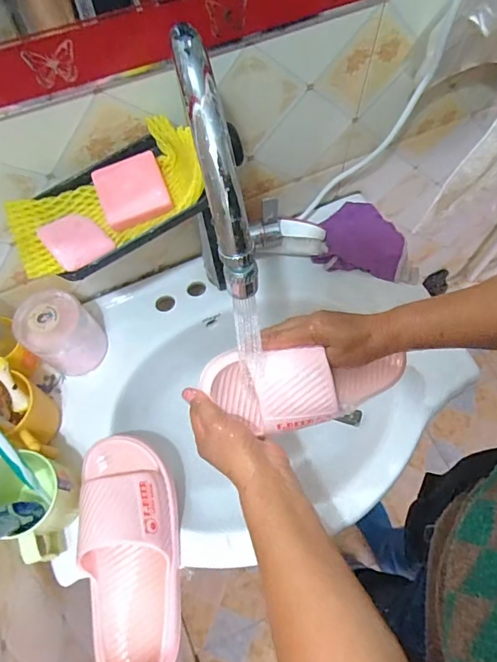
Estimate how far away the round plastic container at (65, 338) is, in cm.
59.6
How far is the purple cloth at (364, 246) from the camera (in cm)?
69.3
